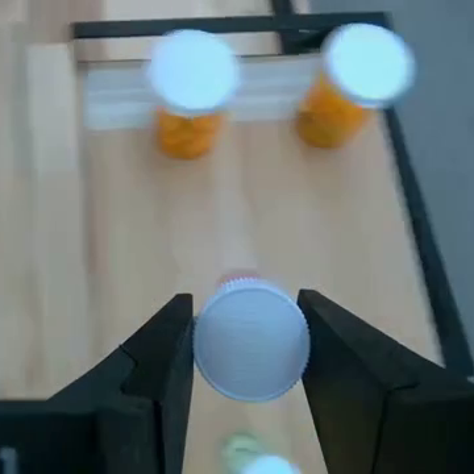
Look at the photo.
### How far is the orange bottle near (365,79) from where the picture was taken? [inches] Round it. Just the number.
9

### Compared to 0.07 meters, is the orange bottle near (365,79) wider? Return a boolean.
False

